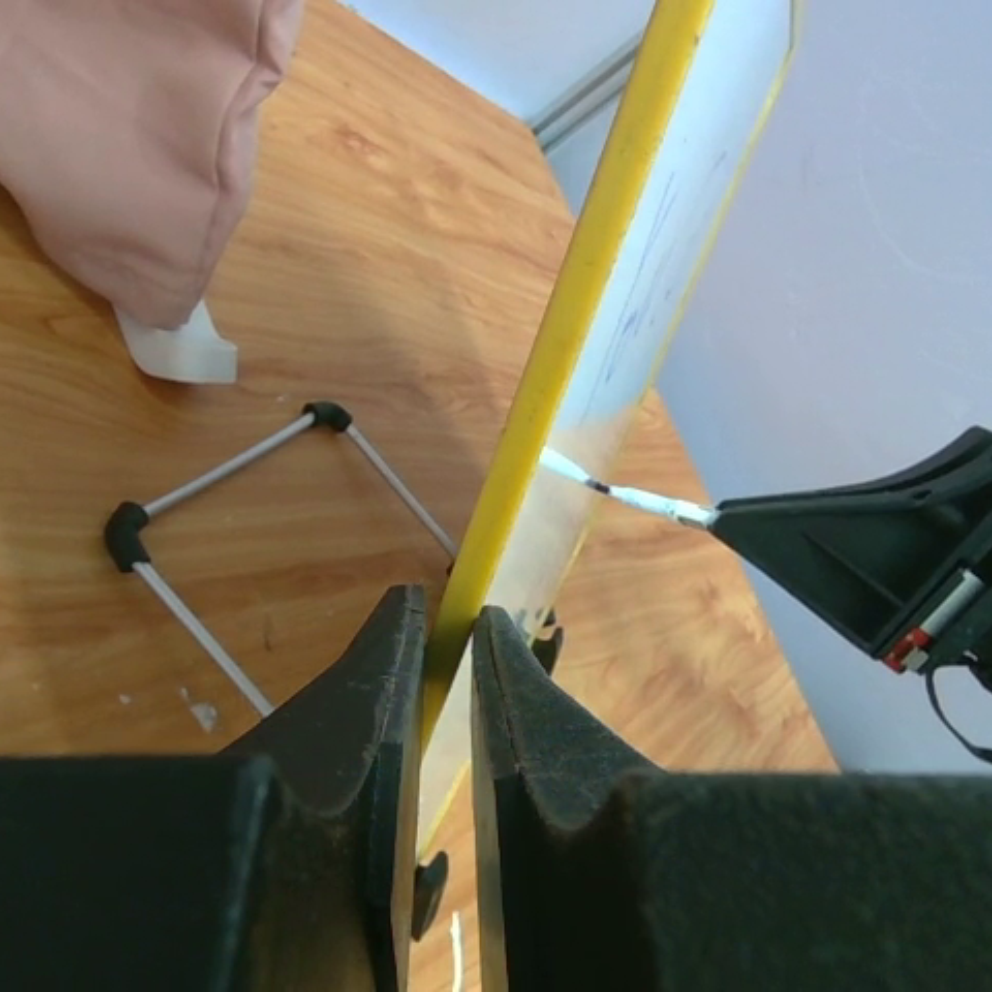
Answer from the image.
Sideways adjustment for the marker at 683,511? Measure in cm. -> 9.6 cm to the right
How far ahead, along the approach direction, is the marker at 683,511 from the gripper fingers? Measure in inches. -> about 6.4 in
